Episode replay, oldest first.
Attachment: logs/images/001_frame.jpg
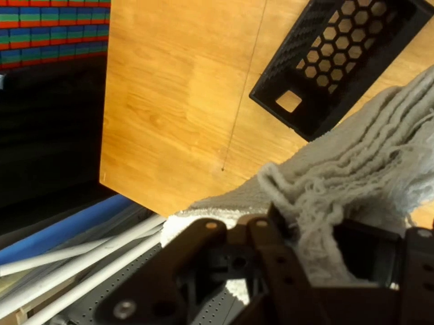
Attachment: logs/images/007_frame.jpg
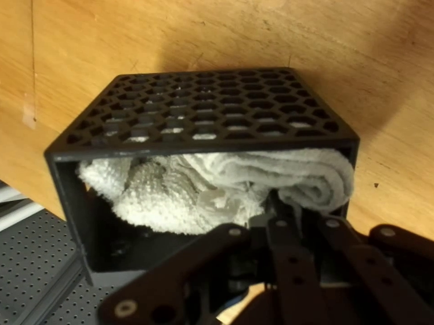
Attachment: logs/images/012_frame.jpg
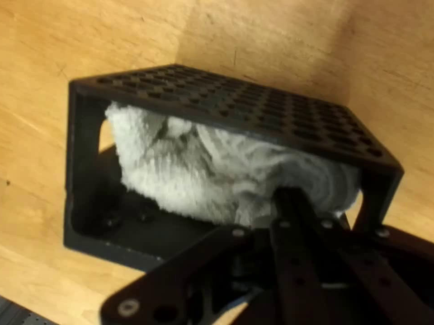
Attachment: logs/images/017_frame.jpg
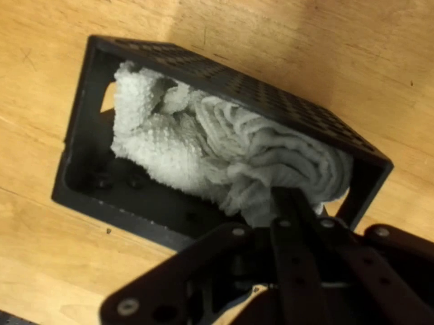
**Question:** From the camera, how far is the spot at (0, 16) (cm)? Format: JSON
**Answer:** {"value_cm": 26.7}

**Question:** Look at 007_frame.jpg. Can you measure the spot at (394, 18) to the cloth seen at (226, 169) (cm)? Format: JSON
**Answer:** {"value_cm": 15.6}

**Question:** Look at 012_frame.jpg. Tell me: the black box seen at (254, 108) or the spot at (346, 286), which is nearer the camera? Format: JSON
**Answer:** {"value": "spot at (346, 286)"}

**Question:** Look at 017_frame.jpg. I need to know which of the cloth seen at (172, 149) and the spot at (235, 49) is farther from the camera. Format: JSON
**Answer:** {"value": "spot at (235, 49)"}

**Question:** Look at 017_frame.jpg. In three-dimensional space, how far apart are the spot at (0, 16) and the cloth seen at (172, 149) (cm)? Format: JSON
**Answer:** {"value_cm": 19.6}

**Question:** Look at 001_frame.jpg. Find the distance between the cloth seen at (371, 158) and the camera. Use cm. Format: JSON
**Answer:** {"value_cm": 14.5}

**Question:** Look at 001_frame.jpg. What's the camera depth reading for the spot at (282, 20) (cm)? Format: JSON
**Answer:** {"value_cm": 39.6}

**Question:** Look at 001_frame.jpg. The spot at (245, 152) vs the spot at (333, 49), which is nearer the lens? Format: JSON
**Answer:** {"value": "spot at (333, 49)"}

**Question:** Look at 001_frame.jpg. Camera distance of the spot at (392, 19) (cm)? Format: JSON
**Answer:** {"value_cm": 34.4}

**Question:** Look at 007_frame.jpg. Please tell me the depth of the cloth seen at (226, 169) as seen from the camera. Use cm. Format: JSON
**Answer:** {"value_cm": 16.3}

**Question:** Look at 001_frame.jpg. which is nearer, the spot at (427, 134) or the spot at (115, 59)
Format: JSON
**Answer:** {"value": "spot at (427, 134)"}

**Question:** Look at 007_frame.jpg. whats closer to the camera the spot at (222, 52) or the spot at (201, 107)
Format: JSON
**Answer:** {"value": "spot at (201, 107)"}

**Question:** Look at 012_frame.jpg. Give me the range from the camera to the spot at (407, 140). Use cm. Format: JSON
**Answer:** {"value_cm": 24.0}

